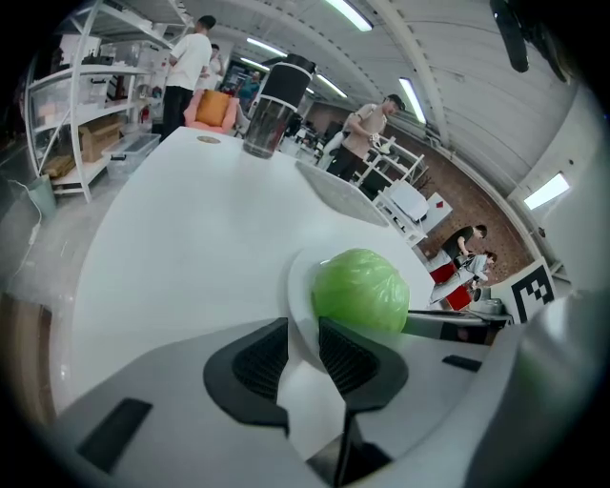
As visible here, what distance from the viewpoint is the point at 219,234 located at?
0.131 metres

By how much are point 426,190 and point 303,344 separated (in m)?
4.268

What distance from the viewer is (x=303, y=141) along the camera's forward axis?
3066 mm

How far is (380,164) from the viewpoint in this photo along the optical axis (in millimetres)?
3586

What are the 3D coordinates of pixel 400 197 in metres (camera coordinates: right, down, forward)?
(1.029, -0.497, 1.321)

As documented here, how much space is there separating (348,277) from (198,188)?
202 mm

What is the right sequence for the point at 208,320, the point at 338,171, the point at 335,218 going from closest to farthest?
the point at 208,320 → the point at 335,218 → the point at 338,171

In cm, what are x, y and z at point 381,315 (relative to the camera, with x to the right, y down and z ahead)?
(5.9, 5.4, 9.4)

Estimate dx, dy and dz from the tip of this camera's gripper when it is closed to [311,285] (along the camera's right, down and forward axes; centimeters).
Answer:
(-0.1, -1.4, 2.6)

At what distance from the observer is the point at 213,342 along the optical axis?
7.4 cm

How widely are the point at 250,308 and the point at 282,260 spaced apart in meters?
0.061

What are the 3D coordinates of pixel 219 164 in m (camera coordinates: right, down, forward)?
(-0.147, -0.141, 0.214)

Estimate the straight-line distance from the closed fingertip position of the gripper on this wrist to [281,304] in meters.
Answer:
0.028

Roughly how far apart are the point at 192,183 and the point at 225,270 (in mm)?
137

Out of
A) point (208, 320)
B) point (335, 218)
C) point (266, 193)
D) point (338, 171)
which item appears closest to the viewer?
point (208, 320)

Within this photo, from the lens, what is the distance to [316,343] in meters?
0.099

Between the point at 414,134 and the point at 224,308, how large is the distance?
16.317 ft

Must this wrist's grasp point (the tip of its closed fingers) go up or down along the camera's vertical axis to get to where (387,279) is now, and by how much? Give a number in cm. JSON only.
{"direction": "up", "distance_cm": 2.5}

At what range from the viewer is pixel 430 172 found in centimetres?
265.6

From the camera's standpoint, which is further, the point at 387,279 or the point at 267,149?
the point at 267,149

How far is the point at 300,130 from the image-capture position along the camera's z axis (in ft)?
9.636

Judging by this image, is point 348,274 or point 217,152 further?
point 217,152

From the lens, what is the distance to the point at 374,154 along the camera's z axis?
346.0 cm

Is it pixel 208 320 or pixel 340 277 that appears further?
pixel 340 277

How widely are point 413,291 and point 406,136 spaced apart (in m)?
4.822

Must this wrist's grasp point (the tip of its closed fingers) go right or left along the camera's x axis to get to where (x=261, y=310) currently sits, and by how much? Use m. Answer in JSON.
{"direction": "left", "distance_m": 0.041}

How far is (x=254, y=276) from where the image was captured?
0.122 m
